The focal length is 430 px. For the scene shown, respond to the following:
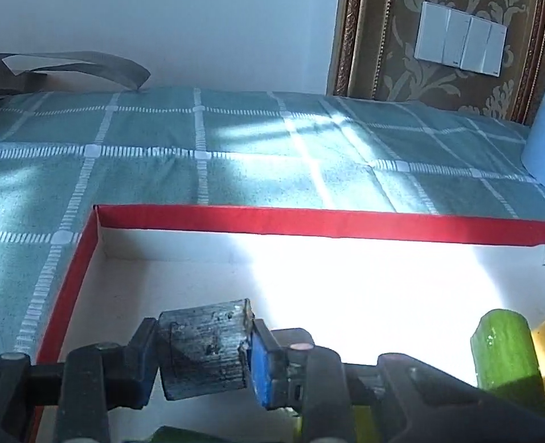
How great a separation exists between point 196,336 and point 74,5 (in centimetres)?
55.2

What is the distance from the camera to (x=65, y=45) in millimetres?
518

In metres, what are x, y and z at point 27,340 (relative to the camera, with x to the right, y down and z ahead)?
(-0.112, 0.056, 0.168)

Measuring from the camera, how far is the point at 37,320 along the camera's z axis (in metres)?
0.179

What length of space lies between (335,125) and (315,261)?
0.244 meters

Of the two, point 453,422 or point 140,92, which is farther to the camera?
point 140,92

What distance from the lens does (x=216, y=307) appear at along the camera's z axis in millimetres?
142

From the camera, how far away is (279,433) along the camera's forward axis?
0.154m

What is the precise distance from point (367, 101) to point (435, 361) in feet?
1.377

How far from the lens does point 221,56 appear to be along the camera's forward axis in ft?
1.875

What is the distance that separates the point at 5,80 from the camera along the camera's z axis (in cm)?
38.8

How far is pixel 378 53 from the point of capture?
561mm

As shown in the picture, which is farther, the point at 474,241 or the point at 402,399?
the point at 474,241

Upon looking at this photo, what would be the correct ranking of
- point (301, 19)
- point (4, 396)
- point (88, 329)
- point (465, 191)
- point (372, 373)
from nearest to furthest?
point (4, 396) < point (372, 373) < point (88, 329) < point (465, 191) < point (301, 19)

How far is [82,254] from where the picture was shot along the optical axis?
182 mm

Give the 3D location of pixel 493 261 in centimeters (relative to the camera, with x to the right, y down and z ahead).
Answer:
(15.0, 2.6, 25.8)

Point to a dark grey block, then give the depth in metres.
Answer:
[206,354], 0.133 metres

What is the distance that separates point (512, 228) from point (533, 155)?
0.239 meters
